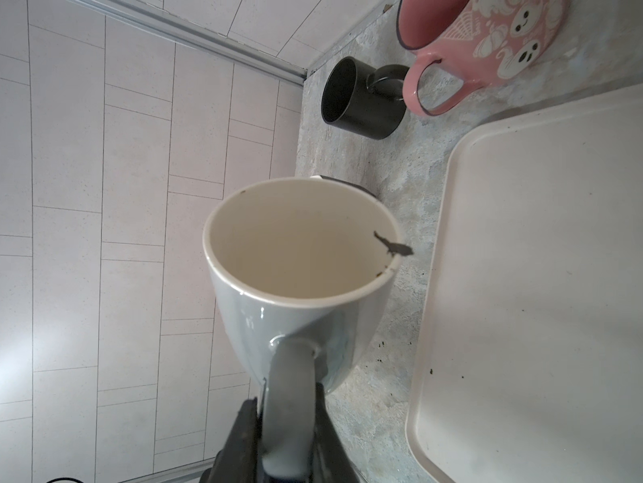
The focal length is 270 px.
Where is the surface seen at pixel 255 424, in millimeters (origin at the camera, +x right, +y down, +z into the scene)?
(-20, 52, 78)

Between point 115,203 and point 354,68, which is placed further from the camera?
point 115,203

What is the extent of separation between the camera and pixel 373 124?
42.6 centimetres

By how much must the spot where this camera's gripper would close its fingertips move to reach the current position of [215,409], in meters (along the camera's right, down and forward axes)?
(-0.295, 0.397, 0.632)

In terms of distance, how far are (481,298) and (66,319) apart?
0.78 meters

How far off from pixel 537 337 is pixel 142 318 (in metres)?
0.73

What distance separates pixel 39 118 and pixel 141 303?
16.16 inches

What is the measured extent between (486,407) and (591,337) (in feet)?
0.38

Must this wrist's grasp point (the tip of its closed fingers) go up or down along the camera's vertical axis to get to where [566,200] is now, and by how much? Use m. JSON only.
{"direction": "up", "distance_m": 0.089}

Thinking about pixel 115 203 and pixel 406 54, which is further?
pixel 115 203

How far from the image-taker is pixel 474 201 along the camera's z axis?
1.106ft

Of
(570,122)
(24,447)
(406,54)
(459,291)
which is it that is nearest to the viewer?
(570,122)

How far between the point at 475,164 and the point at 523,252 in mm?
106

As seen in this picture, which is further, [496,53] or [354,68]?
[354,68]

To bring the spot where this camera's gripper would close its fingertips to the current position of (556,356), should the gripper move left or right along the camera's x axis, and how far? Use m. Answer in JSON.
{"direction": "right", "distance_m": 0.219}

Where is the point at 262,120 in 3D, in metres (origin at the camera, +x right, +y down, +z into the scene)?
(-0.162, -0.298, 0.718)

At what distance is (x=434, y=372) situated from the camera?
0.36 meters

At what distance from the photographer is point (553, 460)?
0.26m

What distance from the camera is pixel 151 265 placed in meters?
0.61

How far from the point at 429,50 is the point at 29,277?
777 mm

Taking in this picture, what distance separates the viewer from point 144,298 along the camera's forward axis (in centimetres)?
60.5

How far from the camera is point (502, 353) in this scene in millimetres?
300

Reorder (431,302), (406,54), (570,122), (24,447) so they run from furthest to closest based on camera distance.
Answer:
(24,447), (406,54), (431,302), (570,122)

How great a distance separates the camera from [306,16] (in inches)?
21.69

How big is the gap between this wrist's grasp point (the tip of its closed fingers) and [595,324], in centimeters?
28.2

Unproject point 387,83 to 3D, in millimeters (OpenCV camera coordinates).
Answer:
(84, -197, 391)

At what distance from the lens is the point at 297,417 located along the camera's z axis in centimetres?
7.0
